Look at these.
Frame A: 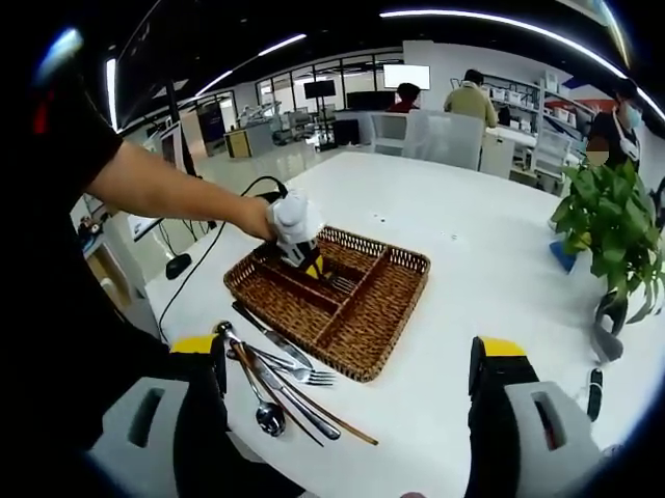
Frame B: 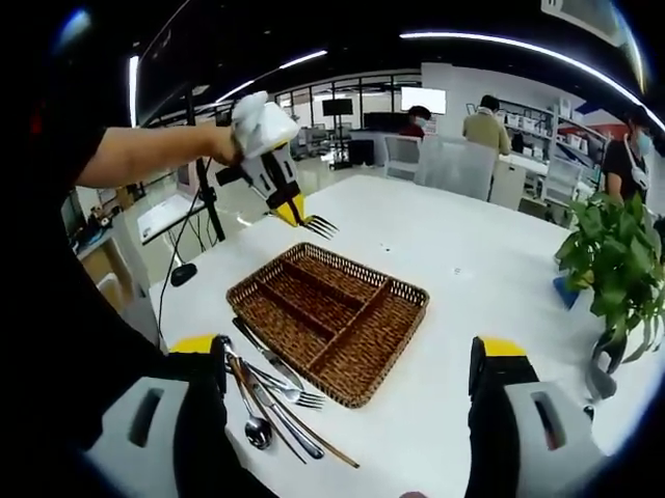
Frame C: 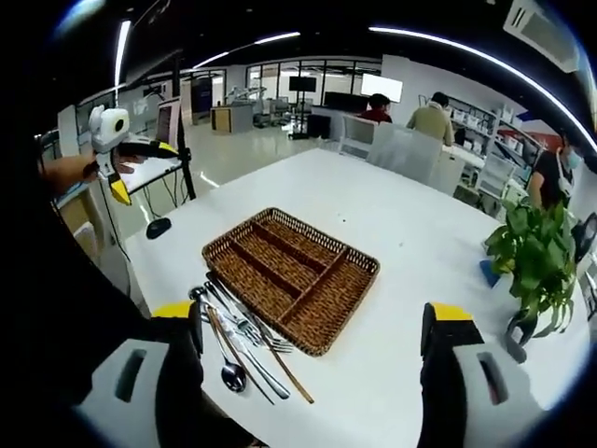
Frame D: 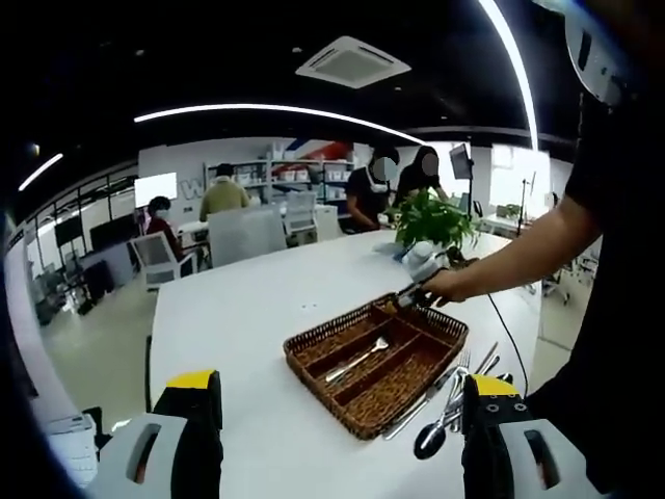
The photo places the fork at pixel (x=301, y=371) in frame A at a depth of 29.9cm.
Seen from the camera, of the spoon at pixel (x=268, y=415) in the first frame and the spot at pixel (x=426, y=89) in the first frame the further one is the spot at pixel (x=426, y=89) in the first frame.
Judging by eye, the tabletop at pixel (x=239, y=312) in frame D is 60.7cm from the camera.
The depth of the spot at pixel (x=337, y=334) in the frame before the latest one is 30.3cm.
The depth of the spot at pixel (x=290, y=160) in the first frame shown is 413.6cm.
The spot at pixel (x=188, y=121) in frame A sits 460.9cm from the camera.
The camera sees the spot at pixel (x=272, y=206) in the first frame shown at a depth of 30.3cm.
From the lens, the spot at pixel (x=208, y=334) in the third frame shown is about 30.3cm away.
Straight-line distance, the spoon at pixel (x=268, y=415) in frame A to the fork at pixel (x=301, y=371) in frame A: 9.4cm.
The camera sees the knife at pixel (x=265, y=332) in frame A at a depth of 35.6cm.
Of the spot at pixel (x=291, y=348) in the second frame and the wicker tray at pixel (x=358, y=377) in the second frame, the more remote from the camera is the spot at pixel (x=291, y=348) in the second frame.
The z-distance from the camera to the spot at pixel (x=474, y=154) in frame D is 428.6cm.
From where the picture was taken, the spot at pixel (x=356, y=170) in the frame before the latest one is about 100.1cm away.
